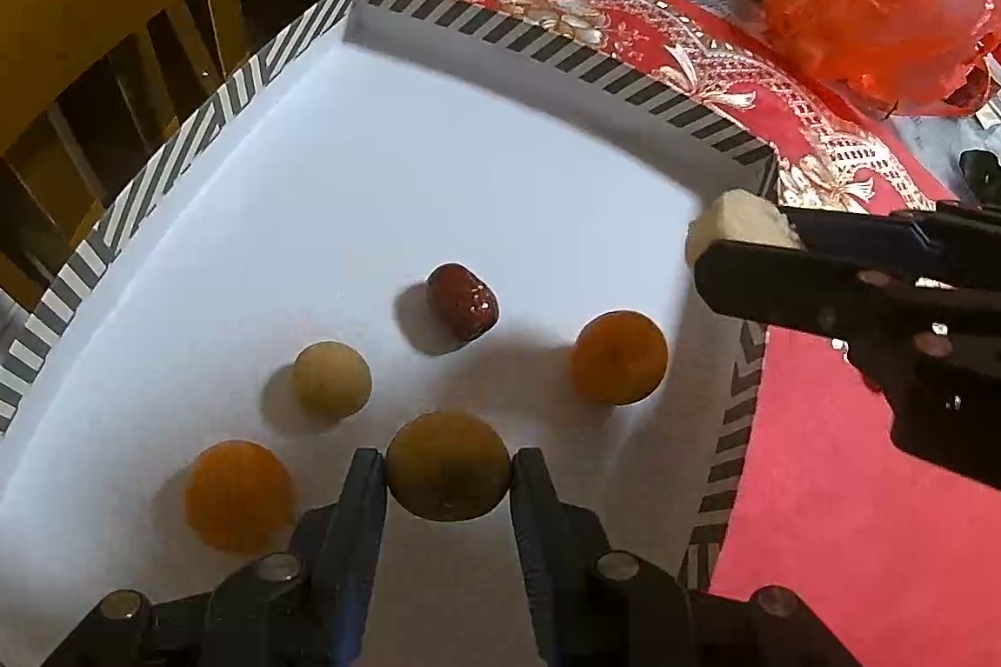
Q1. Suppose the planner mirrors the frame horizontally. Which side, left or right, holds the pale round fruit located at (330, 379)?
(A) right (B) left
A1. (A) right

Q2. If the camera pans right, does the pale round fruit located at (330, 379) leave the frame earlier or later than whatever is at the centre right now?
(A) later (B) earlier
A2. (B) earlier

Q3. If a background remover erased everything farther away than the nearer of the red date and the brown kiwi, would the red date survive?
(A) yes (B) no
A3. (B) no

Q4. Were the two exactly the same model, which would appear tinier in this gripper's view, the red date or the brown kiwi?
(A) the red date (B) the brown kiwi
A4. (A) the red date

